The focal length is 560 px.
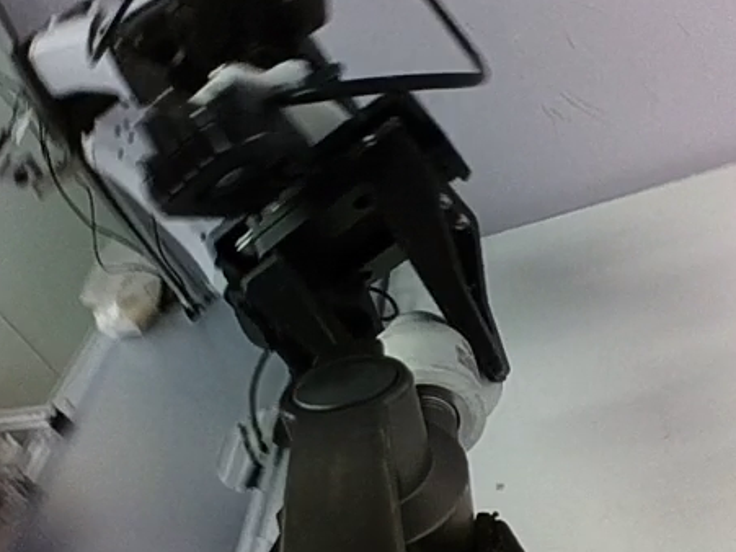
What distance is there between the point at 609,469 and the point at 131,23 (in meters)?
0.420

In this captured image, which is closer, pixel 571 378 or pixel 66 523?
pixel 571 378

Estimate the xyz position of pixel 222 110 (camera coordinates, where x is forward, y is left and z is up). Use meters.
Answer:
(0.124, 0.034, 0.038)

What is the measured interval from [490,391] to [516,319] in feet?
1.138

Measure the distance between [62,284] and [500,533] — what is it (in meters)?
1.773

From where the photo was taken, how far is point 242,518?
0.470 m

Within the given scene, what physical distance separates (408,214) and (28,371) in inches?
75.00

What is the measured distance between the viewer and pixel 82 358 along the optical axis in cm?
88.2

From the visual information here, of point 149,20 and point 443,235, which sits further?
point 149,20

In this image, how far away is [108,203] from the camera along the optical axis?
0.686 metres

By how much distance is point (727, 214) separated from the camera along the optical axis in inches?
18.61

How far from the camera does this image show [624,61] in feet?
1.609

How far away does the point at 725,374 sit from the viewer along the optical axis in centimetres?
36.0

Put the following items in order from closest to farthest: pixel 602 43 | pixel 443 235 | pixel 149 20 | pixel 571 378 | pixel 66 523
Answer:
pixel 443 235
pixel 149 20
pixel 571 378
pixel 602 43
pixel 66 523

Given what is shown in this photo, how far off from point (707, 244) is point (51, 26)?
2.032 feet

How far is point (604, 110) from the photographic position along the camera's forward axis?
52.7cm

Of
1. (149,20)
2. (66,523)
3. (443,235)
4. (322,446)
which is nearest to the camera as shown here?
(322,446)

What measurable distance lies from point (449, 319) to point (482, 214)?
0.480 m

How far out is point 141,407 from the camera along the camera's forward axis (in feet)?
2.244

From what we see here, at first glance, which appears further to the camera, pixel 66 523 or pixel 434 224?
pixel 66 523

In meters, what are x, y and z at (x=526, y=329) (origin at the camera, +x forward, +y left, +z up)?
(0.499, -0.144, -0.049)

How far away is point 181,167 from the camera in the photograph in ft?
0.418

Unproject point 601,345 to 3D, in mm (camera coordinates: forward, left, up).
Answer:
(443, -196, -59)
